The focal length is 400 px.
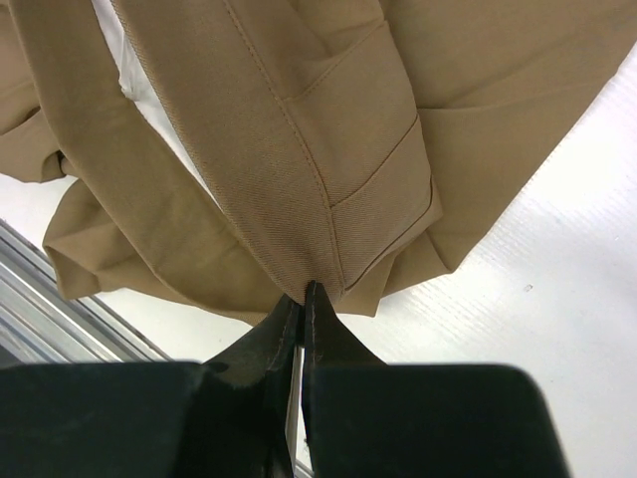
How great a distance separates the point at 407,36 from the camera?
0.219 m

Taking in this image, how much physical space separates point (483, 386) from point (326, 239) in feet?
0.367

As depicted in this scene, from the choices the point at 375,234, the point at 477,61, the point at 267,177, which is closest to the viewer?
the point at 267,177

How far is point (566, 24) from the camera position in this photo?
19.9 cm

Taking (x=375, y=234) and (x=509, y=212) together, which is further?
(x=509, y=212)

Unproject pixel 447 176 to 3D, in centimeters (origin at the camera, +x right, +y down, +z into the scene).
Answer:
(7.6, -3.9, 23.7)

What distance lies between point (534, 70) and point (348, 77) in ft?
0.362

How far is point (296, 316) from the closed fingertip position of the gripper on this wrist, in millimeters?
40

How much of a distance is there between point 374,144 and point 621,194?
15.2cm

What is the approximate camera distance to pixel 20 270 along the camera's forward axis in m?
0.372

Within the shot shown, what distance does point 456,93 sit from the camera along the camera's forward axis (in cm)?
22.3

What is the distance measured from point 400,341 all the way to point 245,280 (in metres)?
0.117

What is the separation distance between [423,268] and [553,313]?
0.085m

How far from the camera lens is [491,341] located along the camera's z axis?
0.261 meters

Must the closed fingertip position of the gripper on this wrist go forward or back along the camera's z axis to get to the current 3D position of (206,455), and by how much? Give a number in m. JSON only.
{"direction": "back", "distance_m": 0.114}

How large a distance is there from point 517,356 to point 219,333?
0.223 m

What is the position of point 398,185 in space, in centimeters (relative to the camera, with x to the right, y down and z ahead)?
(3.7, -2.6, 18.5)

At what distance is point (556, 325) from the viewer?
0.246m

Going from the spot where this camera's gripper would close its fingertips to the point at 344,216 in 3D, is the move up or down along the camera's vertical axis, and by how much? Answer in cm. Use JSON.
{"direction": "up", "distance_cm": 2.9}

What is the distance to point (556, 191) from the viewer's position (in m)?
0.226

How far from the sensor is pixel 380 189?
0.171 m

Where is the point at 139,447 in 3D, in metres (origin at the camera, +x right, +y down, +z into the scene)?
(-0.014, 0.016, 0.030)

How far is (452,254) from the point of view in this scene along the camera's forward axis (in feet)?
0.818

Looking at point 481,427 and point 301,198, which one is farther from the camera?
point 301,198

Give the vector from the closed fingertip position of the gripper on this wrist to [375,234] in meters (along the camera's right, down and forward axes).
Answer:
(0.029, -0.022, 0.020)

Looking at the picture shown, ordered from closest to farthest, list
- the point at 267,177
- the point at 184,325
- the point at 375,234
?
the point at 267,177, the point at 375,234, the point at 184,325

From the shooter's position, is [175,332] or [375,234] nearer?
[375,234]
